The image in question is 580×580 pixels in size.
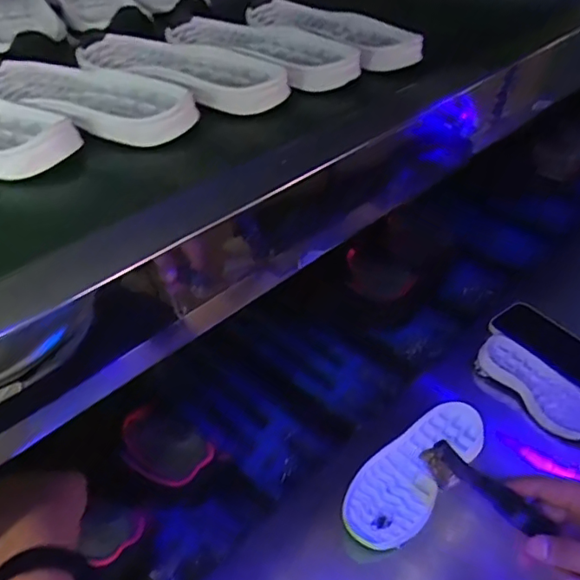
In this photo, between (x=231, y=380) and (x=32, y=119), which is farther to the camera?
(x=231, y=380)

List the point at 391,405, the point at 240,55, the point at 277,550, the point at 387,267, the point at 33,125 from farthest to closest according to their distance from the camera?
the point at 387,267
the point at 391,405
the point at 277,550
the point at 240,55
the point at 33,125

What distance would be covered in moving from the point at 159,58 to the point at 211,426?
1.412ft

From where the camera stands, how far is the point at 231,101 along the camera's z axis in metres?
0.472

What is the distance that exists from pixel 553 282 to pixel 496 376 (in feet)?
1.251

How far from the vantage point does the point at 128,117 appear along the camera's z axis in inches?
17.48

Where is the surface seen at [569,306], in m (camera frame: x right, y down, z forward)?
(0.497, 0.030, 0.973)

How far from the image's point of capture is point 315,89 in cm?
53.2

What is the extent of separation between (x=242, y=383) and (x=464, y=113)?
714mm

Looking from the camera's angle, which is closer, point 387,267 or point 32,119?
point 32,119

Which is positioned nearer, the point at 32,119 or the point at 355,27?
the point at 32,119

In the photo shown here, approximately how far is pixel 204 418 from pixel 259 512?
132 millimetres

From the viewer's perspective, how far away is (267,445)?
0.664 meters

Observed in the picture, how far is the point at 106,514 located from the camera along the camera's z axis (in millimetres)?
512

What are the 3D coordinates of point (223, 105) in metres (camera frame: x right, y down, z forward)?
(-0.059, -0.161, 0.478)

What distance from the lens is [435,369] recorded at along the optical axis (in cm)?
76.5

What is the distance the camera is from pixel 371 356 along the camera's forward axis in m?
0.779

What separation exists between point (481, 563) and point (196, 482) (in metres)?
0.326

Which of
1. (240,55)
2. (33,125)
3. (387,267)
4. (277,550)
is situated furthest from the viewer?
(387,267)

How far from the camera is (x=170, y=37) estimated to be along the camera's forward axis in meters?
0.635

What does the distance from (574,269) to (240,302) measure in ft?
1.963

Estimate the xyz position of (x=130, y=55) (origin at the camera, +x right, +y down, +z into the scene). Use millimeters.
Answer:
(-175, -257, 599)

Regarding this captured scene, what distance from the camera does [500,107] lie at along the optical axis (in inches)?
47.17
